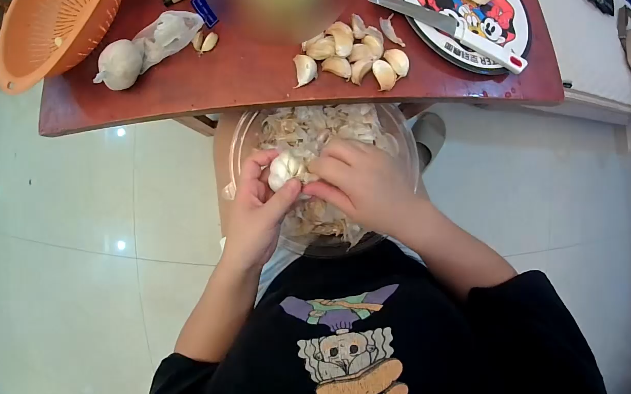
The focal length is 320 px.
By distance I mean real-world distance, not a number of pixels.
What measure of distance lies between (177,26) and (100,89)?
148mm

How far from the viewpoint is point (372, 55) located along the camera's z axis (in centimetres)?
31.8

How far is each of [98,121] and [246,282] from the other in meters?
0.28

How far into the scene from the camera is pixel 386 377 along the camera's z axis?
0.666 feet

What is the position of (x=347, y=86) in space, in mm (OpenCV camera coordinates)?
(36, -121, 329)

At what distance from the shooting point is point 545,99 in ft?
1.09

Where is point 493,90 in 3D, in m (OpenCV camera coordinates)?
(0.222, -0.128, 0.331)

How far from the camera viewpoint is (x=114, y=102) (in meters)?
0.32

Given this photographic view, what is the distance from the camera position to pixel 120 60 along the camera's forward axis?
28.1cm

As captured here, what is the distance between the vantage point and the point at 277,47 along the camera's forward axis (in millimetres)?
326

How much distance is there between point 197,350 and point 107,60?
1.180 feet

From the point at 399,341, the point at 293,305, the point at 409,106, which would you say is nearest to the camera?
the point at 293,305

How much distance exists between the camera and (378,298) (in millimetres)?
290

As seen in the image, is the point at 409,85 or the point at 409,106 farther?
the point at 409,106

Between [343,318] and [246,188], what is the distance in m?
0.17

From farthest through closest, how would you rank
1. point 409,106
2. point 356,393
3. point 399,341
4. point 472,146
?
1. point 472,146
2. point 409,106
3. point 399,341
4. point 356,393

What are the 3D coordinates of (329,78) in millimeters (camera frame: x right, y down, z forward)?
(16, -129, 328)

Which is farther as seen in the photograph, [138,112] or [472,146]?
[472,146]

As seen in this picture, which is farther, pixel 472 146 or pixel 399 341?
pixel 472 146

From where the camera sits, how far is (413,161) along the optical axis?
1.277ft

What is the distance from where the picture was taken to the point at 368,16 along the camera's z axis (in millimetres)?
317

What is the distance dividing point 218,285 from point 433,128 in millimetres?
811

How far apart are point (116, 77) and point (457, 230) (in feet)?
1.40
